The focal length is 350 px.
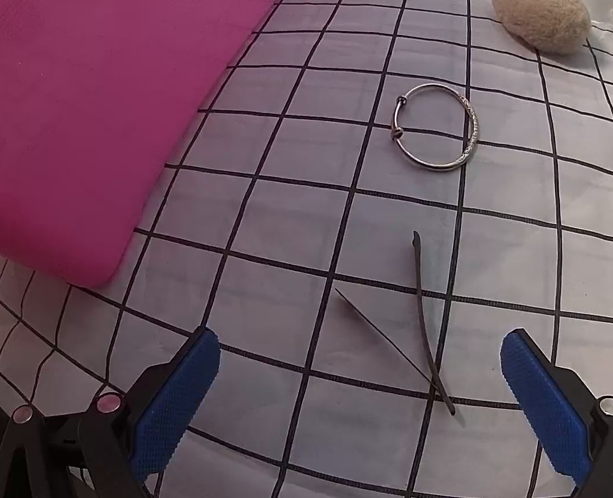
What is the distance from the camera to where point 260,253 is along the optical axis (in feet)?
0.478

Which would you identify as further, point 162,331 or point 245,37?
point 245,37

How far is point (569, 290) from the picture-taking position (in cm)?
11.2

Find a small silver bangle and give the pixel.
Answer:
[436, 129]

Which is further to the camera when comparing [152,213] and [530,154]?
[152,213]

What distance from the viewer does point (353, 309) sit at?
0.425 ft

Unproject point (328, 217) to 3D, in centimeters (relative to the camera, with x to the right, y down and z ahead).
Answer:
(0.9, -1.3, 14.6)

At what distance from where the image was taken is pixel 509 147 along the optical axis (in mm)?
140

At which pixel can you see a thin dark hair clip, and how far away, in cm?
(421, 324), 12.2 cm

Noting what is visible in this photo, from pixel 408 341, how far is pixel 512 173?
88 millimetres

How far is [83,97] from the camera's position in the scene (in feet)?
0.343

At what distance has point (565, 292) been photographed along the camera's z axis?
11.2cm

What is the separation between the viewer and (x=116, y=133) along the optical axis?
129mm

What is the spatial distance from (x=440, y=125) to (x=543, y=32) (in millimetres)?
98

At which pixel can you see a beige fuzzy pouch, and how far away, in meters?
(542, 11), 0.133 meters

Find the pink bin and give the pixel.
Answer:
(74, 49)

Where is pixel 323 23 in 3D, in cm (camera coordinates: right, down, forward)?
(0.6, -14.7, 19.8)

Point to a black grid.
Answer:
[304, 146]

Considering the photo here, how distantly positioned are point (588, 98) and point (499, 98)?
0.062 meters

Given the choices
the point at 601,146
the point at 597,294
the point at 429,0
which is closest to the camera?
the point at 597,294

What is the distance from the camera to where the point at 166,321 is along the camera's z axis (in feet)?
0.471

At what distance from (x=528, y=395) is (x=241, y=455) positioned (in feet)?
0.336
